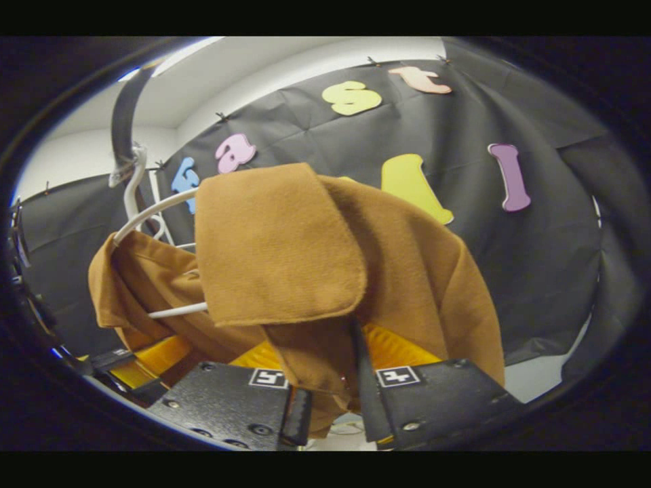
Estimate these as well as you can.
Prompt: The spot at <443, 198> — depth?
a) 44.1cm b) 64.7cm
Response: b)

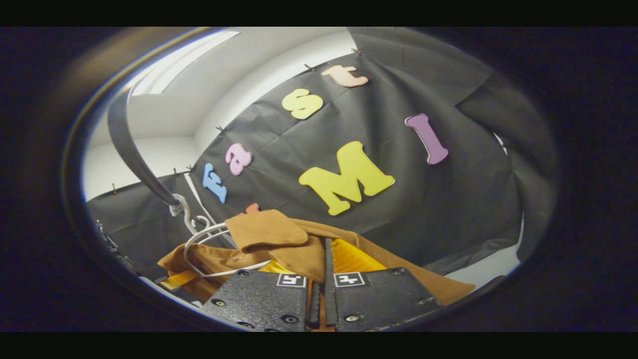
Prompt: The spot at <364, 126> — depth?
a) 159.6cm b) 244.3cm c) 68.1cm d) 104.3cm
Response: c)

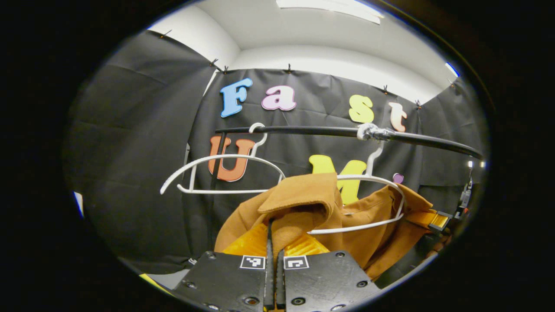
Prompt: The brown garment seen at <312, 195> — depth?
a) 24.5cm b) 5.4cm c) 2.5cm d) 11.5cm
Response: d)

